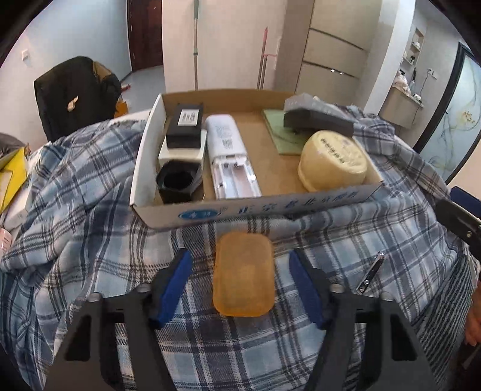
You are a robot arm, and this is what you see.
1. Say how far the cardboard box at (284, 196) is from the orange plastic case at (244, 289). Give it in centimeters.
7.1 cm
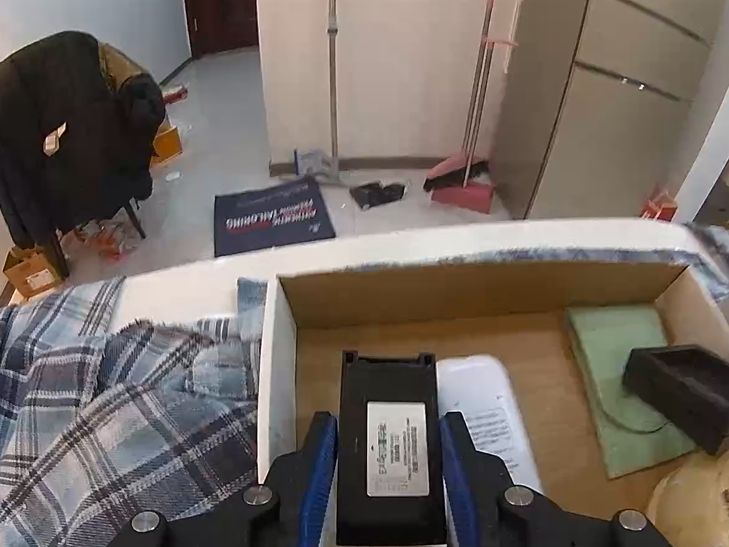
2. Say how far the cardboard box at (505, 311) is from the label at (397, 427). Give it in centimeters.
10.0 cm
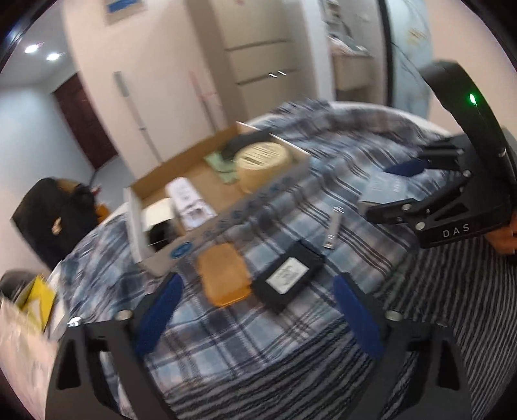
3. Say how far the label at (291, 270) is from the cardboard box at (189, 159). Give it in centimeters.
26.8 cm
